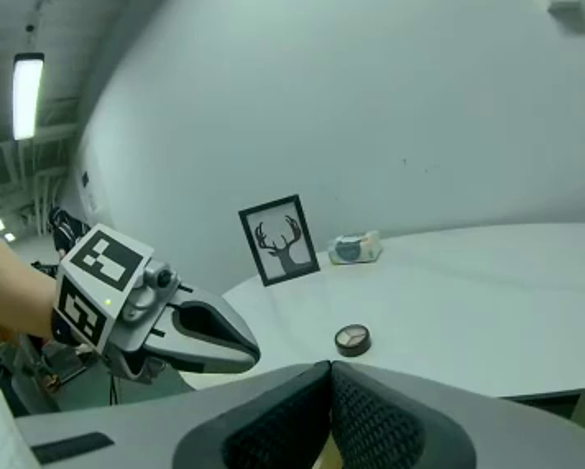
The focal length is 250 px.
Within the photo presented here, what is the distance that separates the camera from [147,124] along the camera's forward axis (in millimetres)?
1374

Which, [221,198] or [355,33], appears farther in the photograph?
[221,198]

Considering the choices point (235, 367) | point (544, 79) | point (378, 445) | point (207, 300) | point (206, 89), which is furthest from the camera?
point (206, 89)

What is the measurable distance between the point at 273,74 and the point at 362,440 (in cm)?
96.3

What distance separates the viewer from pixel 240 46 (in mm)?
838

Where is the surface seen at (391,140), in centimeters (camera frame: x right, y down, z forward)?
(27.2, -26.8, 64.3)

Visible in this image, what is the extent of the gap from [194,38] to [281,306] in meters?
1.21

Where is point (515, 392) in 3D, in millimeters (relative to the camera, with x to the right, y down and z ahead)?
(201, 148, 150)

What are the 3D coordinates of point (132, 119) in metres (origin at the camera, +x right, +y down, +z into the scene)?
(-1.071, -0.750, 1.475)

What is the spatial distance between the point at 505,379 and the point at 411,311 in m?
0.18

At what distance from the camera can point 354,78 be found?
2.127ft

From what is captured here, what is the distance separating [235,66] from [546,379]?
117.7cm

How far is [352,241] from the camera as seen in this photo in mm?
591

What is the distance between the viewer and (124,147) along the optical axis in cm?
165.4

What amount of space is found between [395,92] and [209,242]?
109.2 centimetres

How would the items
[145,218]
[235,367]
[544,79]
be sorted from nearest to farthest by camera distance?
[235,367] → [544,79] → [145,218]

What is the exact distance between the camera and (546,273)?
275 millimetres

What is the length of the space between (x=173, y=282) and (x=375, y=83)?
27.32 inches

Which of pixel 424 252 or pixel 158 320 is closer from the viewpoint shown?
pixel 158 320

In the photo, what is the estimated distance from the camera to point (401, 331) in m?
0.31

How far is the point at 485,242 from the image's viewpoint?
46.1 centimetres

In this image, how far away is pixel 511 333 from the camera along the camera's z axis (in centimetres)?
21.5
